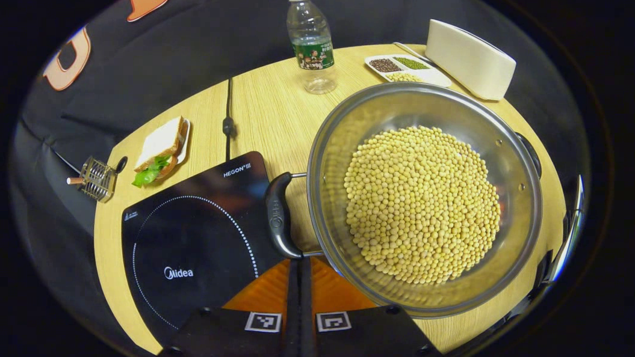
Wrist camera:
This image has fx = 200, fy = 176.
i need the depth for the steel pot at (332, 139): About 179 millimeters.
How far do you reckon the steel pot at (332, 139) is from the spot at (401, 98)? Around 120 millimeters.
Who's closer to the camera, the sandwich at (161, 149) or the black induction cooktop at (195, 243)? It's the black induction cooktop.
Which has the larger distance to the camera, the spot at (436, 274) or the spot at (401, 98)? The spot at (401, 98) is more distant.
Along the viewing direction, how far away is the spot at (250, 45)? It's about 350 millimeters away.
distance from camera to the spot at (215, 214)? I'd estimate 175 millimeters.
